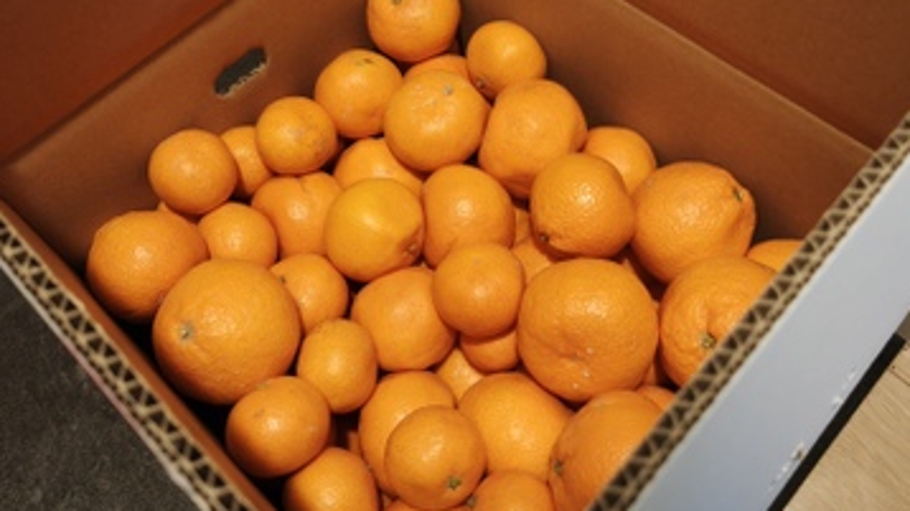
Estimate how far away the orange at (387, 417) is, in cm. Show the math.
Edge pixels: (436, 375), (365, 461)
Real size ≈ 6.2 cm
Apparent size = sqrt((436 - 365)^2 + (461 - 375)^2) = 112 px
Focal length ≈ 810 px
Distance from the camera = focal length * real size / apparent size = 810 * 6.2 / 112 = 44.8 cm
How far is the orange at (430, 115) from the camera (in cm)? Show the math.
Edge pixels: (384, 120), (487, 120)
Real size ≈ 6.9 cm
Apparent size = 487 - 384 = 103 px
Distance from the camera = focal length * real size / apparent size = 810 * 6.9 / 103 = 54.3 cm
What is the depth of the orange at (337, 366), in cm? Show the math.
Edge pixels: (339, 318), (339, 414)
Real size ≈ 5.5 cm
Apparent size = 414 - 318 = 96 px
Distance from the camera = focal length * real size / apparent size = 810 * 5.5 / 96 = 46.4 cm
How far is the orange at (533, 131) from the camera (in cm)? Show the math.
Edge pixels: (484, 170), (570, 93)
Real size ≈ 7.4 cm
Apparent size = sqrt((570 - 484)^2 + (170 - 93)^2) = 115 px
Distance from the camera = focal length * real size / apparent size = 810 * 7.4 / 115 = 52.1 cm
